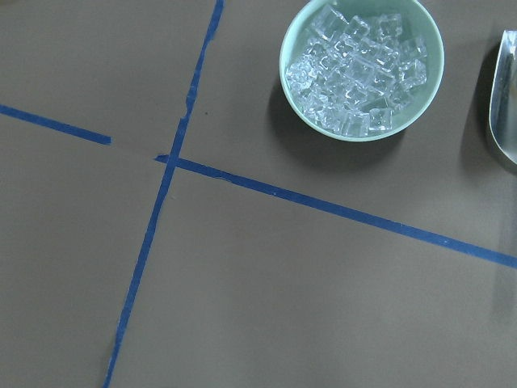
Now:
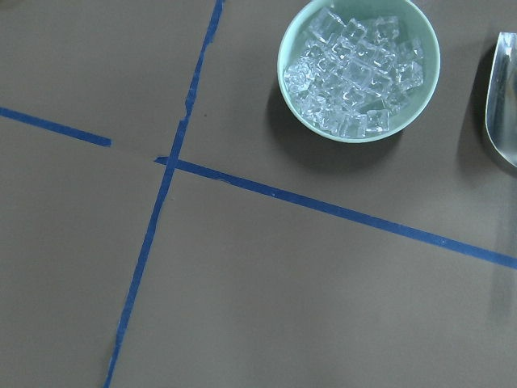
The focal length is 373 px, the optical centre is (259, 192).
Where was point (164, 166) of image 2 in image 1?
[164, 165]
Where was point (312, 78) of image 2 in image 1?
[314, 76]
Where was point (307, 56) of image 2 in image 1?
[309, 53]
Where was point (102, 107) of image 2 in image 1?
[102, 105]
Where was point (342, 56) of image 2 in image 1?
[344, 54]
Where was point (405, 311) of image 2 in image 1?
[407, 311]
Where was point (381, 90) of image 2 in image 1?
[384, 89]
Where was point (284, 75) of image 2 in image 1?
[286, 73]
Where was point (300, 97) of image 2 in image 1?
[302, 95]
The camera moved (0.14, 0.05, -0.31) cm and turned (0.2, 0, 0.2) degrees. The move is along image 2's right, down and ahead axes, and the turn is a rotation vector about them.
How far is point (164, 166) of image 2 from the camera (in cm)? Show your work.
Same point in image 1: (164, 165)
Lens distortion: small
With the camera's turn undone = (164, 165) rotated by (-0.2, 0, -0.2) degrees = (164, 167)
Disparity in y = 167 - 166 = 1 px, too small to triangulate
Estimated depth: about 39.7 cm
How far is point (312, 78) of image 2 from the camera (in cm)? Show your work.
Same point in image 1: (314, 76)
Lens distortion: small
With the camera's turn undone = (314, 76) rotated by (-0.2, 0, -0.2) degrees = (314, 77)
Disparity in x = 314 - 312 = 2 px, too small to triangulate
Estimated depth: about 34.3 cm
